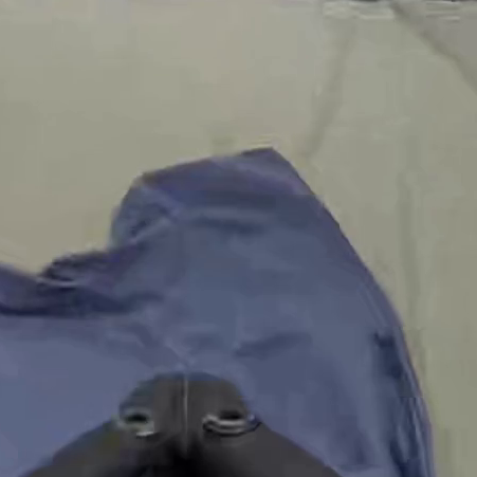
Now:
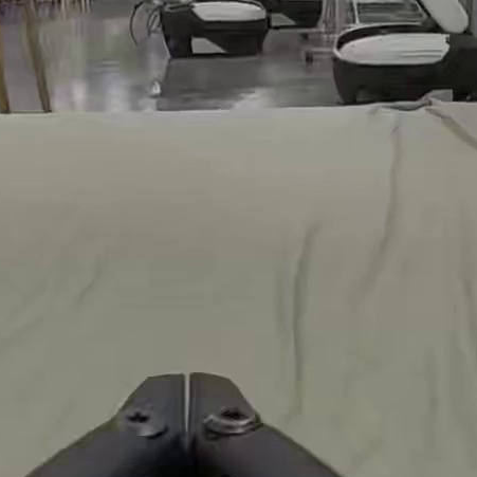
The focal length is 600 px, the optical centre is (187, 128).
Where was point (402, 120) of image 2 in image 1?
[362, 13]
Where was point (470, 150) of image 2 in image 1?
[435, 54]
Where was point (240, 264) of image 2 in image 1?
[144, 159]
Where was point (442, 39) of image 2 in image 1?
out of view
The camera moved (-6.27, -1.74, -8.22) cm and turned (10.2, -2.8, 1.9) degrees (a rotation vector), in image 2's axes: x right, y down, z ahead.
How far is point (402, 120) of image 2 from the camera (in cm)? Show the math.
Match in image 1: (362, 13)
Lens distortion: too large to triangulate
Depth ≈ 104.2 cm
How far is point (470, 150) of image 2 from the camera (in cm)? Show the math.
Match in image 1: (435, 54)
Lens distortion: too large to triangulate
Depth ≈ 85.8 cm
